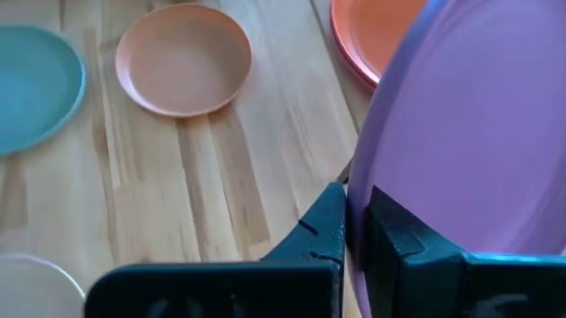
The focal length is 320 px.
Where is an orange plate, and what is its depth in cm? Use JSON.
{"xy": [184, 48], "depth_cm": 48.1}
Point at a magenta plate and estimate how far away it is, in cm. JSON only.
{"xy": [492, 134], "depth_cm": 16.0}
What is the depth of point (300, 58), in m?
0.505
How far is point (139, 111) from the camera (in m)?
0.441
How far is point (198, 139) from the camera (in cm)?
44.0
